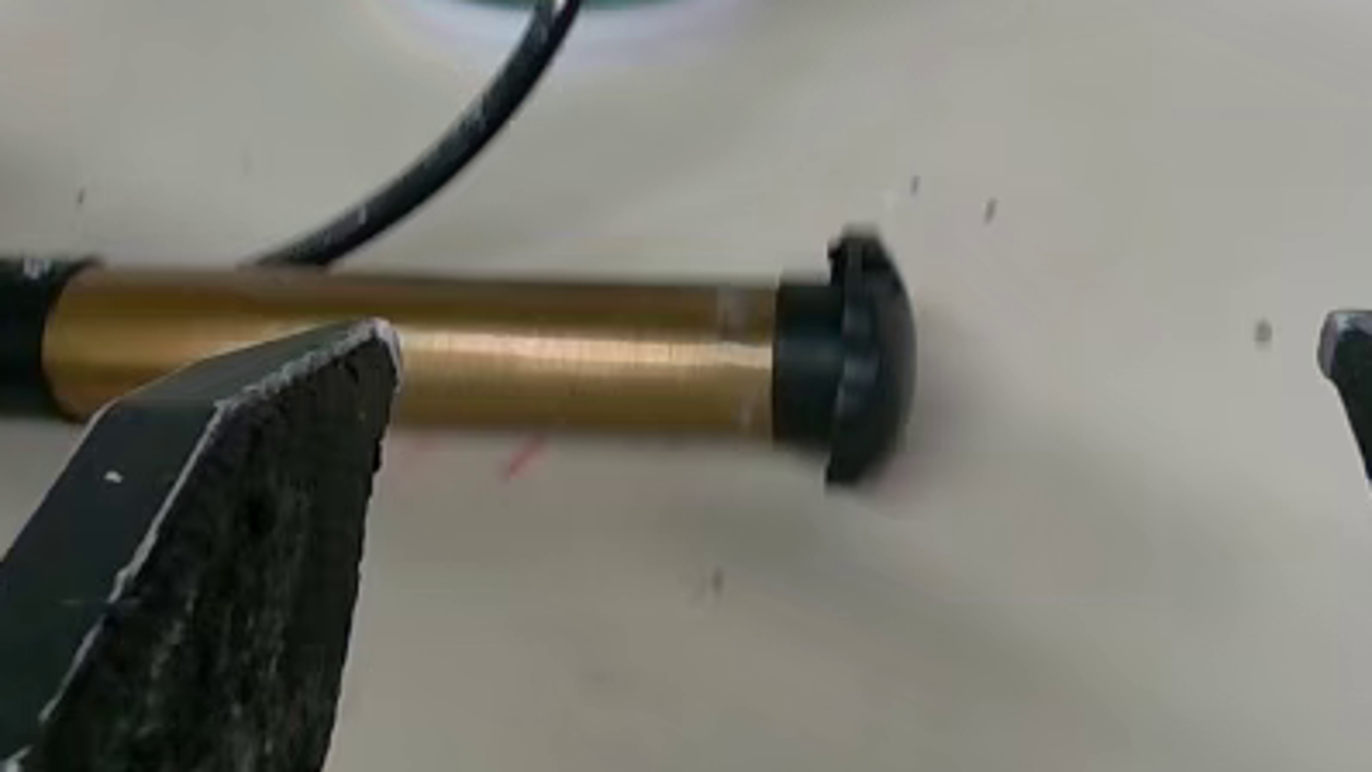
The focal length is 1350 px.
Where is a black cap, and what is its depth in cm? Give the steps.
Position in the image: (842, 398)
Opposite edges: (844, 239), (844, 484)
Apparent size = 484 - 239 = 245 px
Actual size ~ 4.2 cm
Distance = focal length * actual size / apparent size = 1350 * 4.2 / 245 = 23.1 cm
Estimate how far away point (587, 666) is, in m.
0.214
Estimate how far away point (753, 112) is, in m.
0.321
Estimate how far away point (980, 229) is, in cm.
28.8
